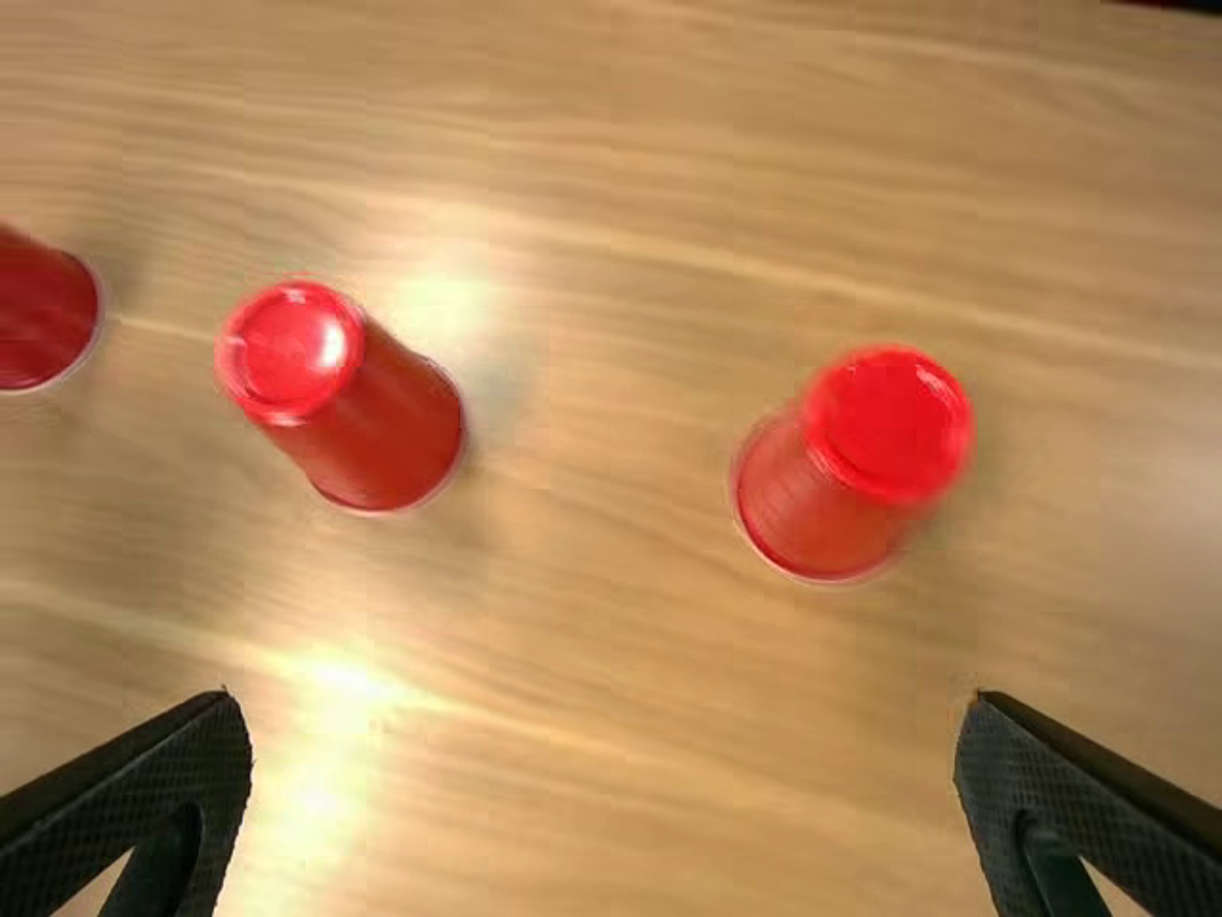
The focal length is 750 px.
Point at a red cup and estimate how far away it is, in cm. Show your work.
Position in the image: (367, 415)
Opposite edges: (285, 451), (395, 341)
Size in the image = √((395 − 285)² + (451 − 341)²) = 156 px
Real size ≈ 6.9 cm
Distance from the camera = focal length × real size ÷ size in the image = 750 × 6.9 ÷ 156 = 33.2 cm
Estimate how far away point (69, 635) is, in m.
0.394
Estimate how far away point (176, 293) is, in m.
0.445
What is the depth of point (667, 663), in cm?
37.1
